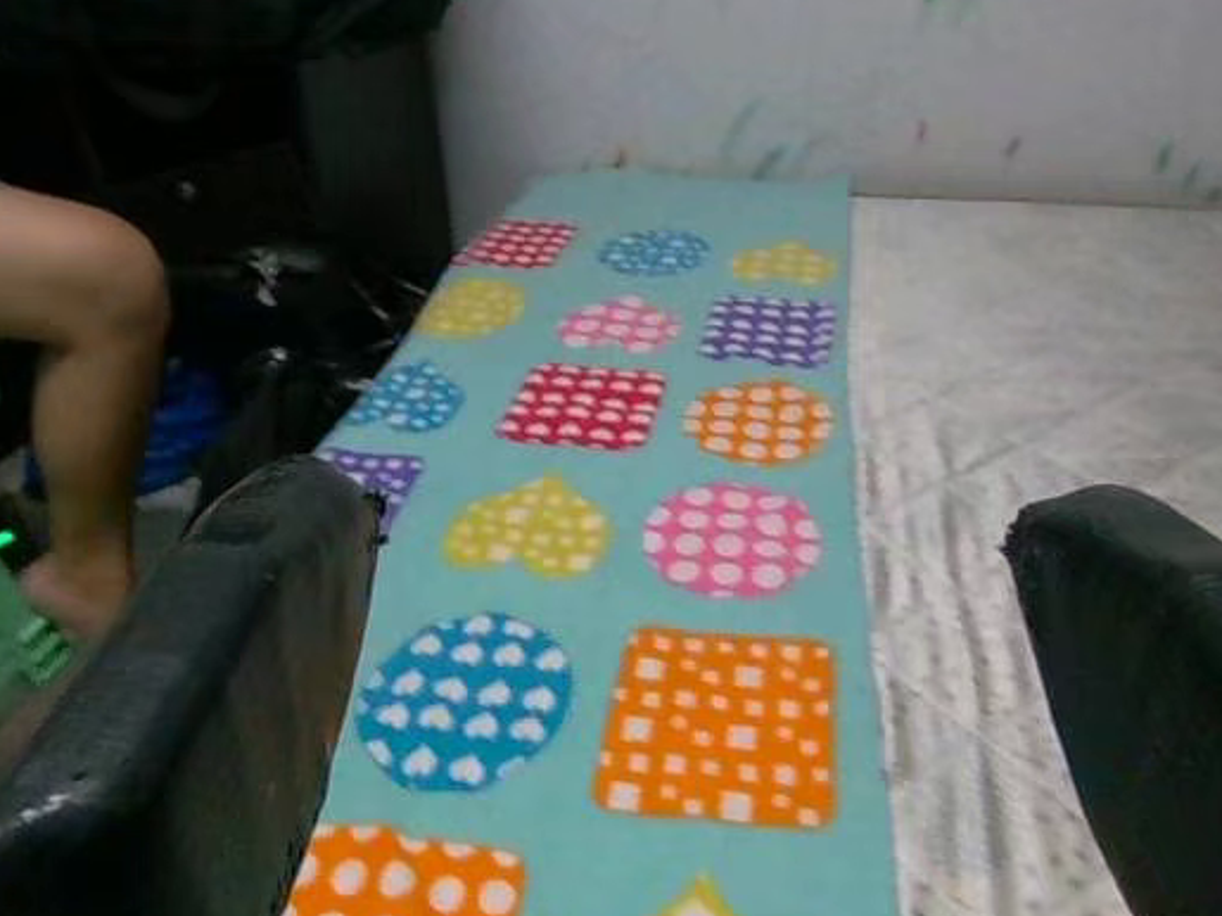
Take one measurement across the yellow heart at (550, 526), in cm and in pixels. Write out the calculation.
Actual size ≈ 11.8 cm
Endpoints: (460, 515), (608, 533)
Size in the image = √((608 - 460)² + (533 - 515)²) = 149 px
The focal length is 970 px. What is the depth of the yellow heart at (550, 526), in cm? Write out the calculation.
Distance from the camera = focal length · actual size / size in the image = 970 · 11.8 / 149 = 76.8 cm
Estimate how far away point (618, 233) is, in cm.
119.5
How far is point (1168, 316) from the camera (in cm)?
99.5
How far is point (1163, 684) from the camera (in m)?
0.08
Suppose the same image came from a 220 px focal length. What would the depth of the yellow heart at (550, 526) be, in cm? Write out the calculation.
Distance from the camera = focal length · actual size / size in the image = 220 · 11.8 / 149 = 17.4 cm
